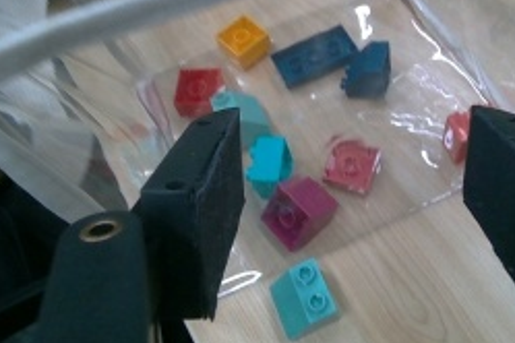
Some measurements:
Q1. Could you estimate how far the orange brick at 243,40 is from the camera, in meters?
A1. 0.362 meters

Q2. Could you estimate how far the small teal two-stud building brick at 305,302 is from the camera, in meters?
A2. 0.241 meters

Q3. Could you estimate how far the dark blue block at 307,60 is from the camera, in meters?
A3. 0.352 meters

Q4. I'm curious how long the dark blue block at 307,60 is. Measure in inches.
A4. 2.4 inches

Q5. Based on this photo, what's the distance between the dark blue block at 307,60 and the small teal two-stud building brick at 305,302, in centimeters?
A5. 18.0 centimeters

